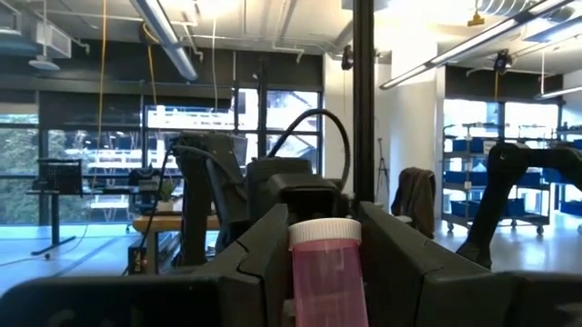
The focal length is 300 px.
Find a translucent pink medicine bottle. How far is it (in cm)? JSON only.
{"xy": [326, 237], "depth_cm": 9.2}
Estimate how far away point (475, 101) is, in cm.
493.9
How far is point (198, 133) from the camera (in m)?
0.445
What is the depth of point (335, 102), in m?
4.710
